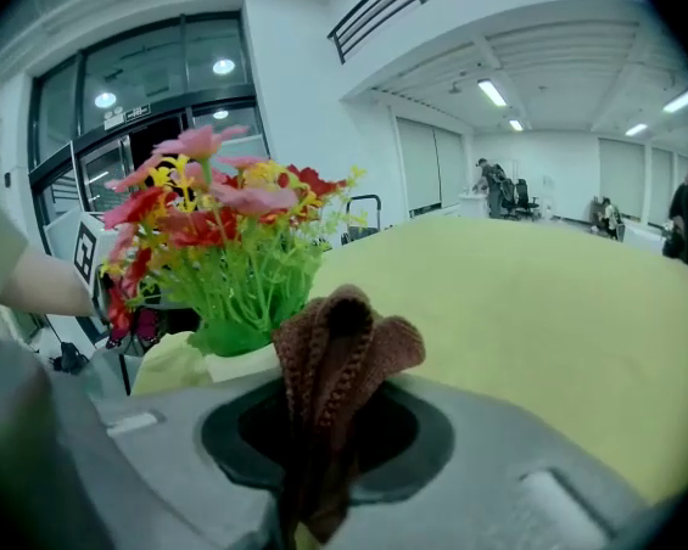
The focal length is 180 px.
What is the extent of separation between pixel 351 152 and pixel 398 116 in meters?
1.49

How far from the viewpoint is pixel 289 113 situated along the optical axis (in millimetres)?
1869

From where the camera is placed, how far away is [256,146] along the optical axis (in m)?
2.06

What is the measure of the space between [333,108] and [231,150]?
156.0cm

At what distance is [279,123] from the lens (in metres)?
1.86

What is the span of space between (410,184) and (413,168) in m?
0.35

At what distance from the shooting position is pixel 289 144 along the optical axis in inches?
79.54

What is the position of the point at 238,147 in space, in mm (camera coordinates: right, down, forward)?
(-1388, -1703, 1932)

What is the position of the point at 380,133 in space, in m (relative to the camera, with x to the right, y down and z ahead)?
(0.665, -2.454, 2.712)

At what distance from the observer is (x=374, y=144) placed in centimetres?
271.5

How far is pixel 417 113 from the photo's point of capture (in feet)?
9.80

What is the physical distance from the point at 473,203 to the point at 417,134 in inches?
75.85

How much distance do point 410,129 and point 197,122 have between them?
3818 millimetres

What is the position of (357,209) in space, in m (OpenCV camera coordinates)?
(0.219, -1.031, 2.824)

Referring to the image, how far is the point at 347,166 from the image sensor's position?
101.33 inches

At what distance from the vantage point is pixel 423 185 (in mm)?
3801

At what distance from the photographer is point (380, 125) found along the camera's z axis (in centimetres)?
266.1
